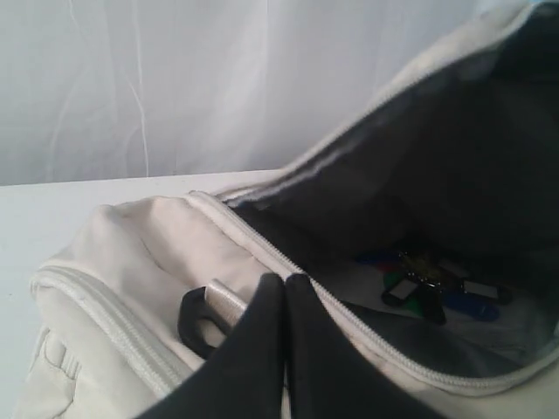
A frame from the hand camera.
How far back from the lens is point x=145, y=195 in centimeters? Answer in JSON. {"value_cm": 64.6}
Please compare point x=410, y=13 and the plain white table at x=53, y=218 and say which is nearer to the camera. Answer in JSON. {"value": "plain white table at x=53, y=218"}
Is point x=58, y=113 in front of point x=251, y=391, as seen from the camera? Answer in JSON. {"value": false}
distance camera point x=209, y=104
Report lengths in centimeters. Answer in JSON. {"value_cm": 74.8}
Say the depth of point x=158, y=92. Report lengths in centimeters. Answer in JSON. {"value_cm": 70.9}
If I'm looking through this camera, how far away is point x=281, y=54 in centimeters? Answer in JSON. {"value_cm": 74.0}
